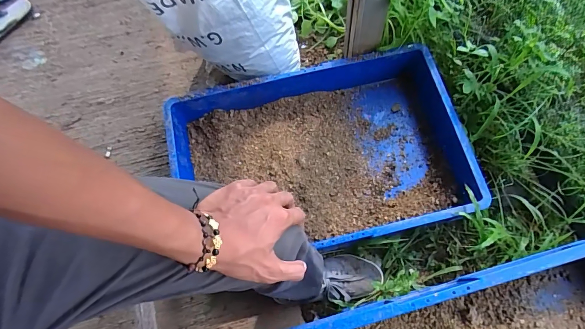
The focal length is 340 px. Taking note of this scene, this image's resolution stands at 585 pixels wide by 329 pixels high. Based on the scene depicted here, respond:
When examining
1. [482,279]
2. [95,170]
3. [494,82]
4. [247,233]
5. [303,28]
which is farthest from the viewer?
[303,28]

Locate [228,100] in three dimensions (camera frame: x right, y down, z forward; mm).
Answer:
(-169, -171, 934)

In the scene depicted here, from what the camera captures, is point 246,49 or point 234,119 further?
point 234,119

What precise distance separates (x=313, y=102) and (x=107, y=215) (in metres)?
0.78

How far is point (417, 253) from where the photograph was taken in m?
0.83

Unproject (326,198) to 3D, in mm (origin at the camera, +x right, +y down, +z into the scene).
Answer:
(89, 87, 883)

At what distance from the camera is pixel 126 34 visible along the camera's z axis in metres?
1.15

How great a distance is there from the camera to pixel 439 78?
88.9cm

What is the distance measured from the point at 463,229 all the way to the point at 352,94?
1.562 ft

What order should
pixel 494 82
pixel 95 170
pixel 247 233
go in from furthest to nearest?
pixel 494 82 → pixel 247 233 → pixel 95 170

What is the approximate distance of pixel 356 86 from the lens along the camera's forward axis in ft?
3.29

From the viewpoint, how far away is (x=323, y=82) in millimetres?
960

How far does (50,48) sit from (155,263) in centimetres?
114.0

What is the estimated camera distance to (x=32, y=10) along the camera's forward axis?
121.1 centimetres

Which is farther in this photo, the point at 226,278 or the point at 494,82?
the point at 494,82

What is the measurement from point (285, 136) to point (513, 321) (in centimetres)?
64.9

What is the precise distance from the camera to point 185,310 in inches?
32.70

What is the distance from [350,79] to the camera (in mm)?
978

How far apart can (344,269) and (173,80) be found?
2.473 feet

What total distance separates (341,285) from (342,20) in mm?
779

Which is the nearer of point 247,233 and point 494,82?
point 247,233

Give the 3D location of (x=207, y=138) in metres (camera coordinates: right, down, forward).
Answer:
(-0.230, -0.071, 0.961)

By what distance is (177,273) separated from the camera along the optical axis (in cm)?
35.9
